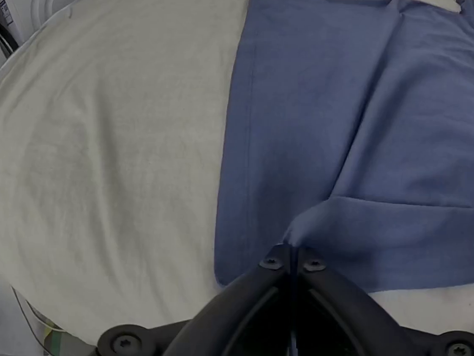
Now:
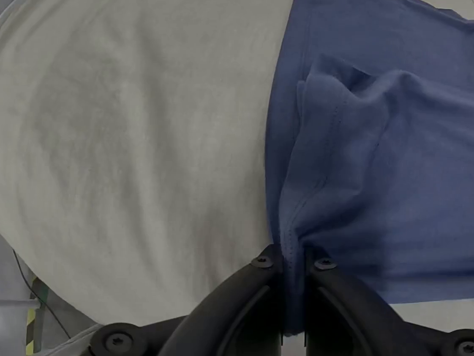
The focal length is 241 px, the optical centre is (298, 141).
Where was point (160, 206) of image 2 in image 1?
[116, 229]
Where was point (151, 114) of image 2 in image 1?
[107, 161]
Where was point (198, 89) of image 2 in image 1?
[139, 138]
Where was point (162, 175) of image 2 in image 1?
[116, 206]
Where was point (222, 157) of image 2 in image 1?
[156, 187]
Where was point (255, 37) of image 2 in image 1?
[183, 87]
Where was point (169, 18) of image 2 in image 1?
[120, 84]
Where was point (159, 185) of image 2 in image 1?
[114, 213]
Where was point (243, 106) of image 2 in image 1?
[171, 145]
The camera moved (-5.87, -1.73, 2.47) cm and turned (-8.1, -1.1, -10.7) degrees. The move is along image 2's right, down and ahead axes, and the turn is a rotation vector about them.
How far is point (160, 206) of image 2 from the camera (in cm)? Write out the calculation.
Same point in image 1: (116, 229)
Lens distortion: too large to triangulate
Depth by eye: about 11.6 cm
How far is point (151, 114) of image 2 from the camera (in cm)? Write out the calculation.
Same point in image 1: (107, 161)
Lens distortion: too large to triangulate
Depth by eye: about 13.5 cm
